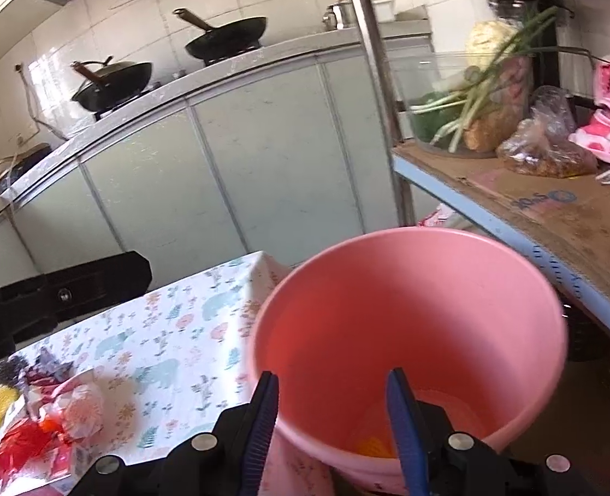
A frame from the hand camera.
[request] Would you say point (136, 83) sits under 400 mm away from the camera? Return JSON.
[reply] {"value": false}
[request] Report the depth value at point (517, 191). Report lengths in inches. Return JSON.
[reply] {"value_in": 12.1}
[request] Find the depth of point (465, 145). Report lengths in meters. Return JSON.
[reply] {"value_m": 0.413}
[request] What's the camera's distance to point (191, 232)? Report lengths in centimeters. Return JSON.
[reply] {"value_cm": 105.2}
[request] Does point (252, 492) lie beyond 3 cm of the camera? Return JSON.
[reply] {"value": true}
